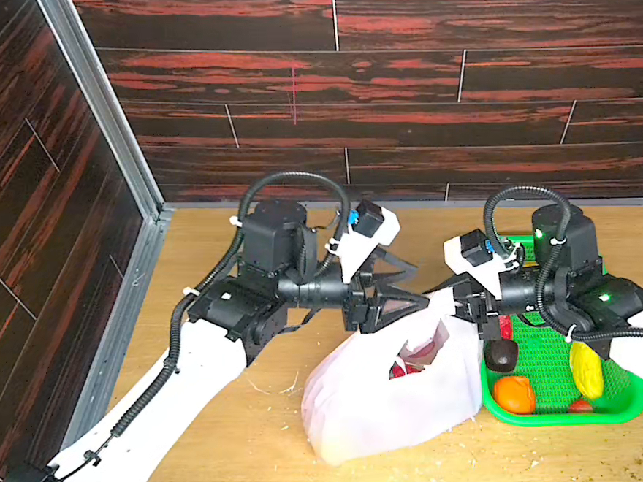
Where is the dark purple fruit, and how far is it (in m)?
(500, 356), 0.925 m
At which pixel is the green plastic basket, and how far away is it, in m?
(554, 380), 0.940 m
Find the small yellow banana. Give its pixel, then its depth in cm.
(589, 380), 89.7 cm
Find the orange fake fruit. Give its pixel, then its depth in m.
(515, 394), 0.867 m
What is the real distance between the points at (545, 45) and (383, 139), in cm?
35.0
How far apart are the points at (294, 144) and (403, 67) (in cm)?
28.4
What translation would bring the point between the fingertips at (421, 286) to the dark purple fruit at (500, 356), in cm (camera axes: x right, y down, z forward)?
15.5, 13.4, 25.3
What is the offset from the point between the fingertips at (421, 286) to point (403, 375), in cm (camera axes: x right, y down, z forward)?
-2.2, 11.4, 1.1
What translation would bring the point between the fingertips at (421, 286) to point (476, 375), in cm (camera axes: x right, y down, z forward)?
8.2, 12.9, 7.7
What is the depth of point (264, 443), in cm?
88.4
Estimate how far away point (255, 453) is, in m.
0.881
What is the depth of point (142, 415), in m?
0.453
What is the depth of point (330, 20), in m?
0.904
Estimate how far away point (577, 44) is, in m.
0.943
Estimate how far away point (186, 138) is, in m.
1.079
